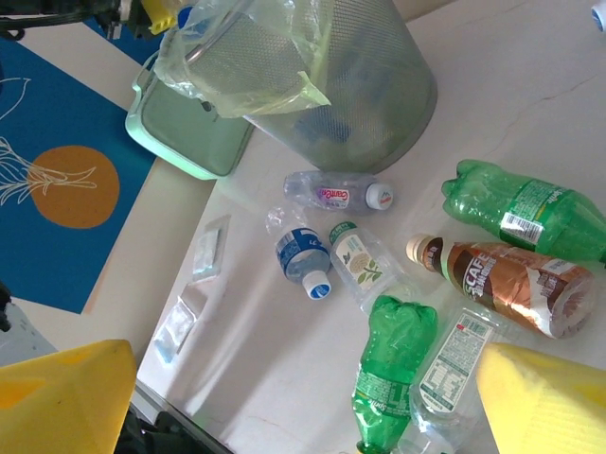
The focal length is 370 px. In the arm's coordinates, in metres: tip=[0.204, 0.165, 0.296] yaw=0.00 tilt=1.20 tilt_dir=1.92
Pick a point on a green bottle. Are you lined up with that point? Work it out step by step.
Green bottle: pixel (535, 215)
Where the gripper would land if lowered straight down: (558, 440)
Gap right in the picture: about 0.047 m (measured parallel to the ground, though from here the point appears left of the landing spot)
Gap up in the picture: about 0.151 m
Picture right, in the arm's axes = (cos(yaw), sin(yaw)) = (cos(0.00), sin(0.00)) = (1.000, 0.000)
Picture up, in the arm's axes = (-sin(yaw), cos(yaw)) = (0.000, 1.000)
Move = gap right * picture right + gap up * picture up = 0.047 * (1.000, 0.000) + 0.151 * (0.000, 1.000) = (0.047, 0.151) m
Goal = tip + move = (0.204, 0.165) + (0.047, 0.151) = (0.251, 0.316) m
Length of the move = sqrt(0.047^2 + 0.151^2) = 0.158 m
Lined up (within 0.02 m)? 0.158 >= 0.02, so no
